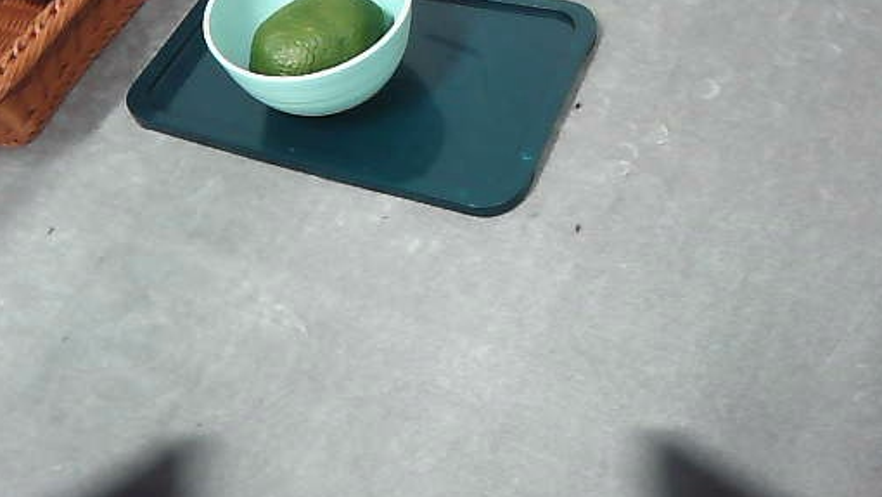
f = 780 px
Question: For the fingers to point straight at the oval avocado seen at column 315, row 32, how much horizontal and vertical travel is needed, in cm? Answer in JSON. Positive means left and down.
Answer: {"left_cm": 5.8, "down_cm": -3.7}

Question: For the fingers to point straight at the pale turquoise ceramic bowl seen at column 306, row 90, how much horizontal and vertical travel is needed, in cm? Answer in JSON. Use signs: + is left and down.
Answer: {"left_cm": 5.9, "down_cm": -1.0}

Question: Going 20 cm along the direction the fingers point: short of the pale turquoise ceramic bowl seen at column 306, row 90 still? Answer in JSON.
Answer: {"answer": true}

